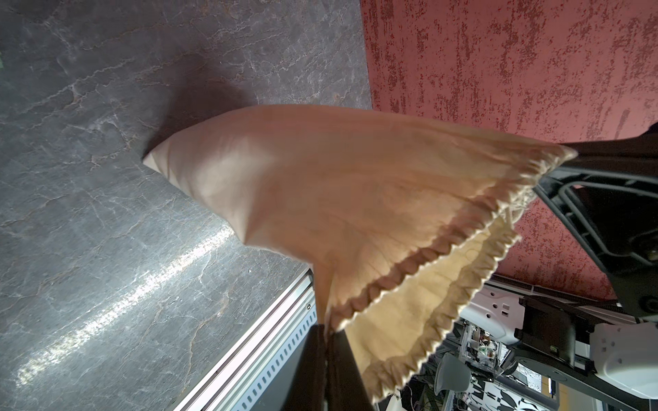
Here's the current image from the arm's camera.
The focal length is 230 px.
The estimated distance from the surface at column 155, row 224 to the tabletop at column 117, row 303 is 83 mm.
Going straight from the surface at column 378, row 374 to the surface at column 159, row 288 covers 279 mm.
In camera coordinates, the tabletop at column 117, row 303 has a depth of 245 mm.
The picture puts the surface at column 155, row 224 at a depth of 262 mm.
From where the picture was taken, the surface at column 402, row 359 is about 110 mm away.
Between the surface at column 177, row 313 and the surface at column 378, row 374, the object deeper in the scene is the surface at column 177, row 313.
The estimated depth of the surface at column 108, row 328 from the camera is 241 mm.
A string stretched from the surface at column 402, row 359 to the surface at column 108, row 328 would measure 300 mm.
